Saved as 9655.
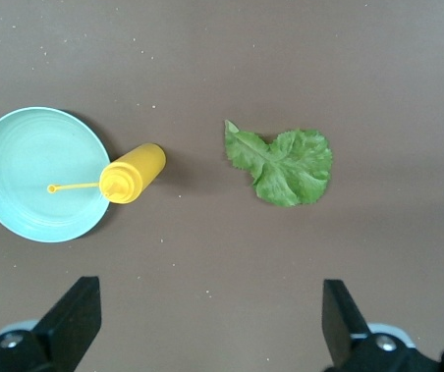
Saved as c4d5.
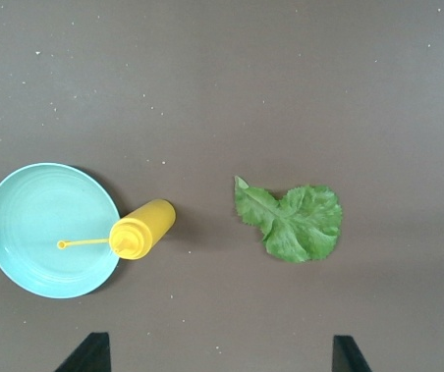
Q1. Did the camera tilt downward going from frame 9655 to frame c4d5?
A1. no

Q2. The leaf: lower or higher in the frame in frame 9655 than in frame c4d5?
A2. higher

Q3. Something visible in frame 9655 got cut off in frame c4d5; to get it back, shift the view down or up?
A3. down

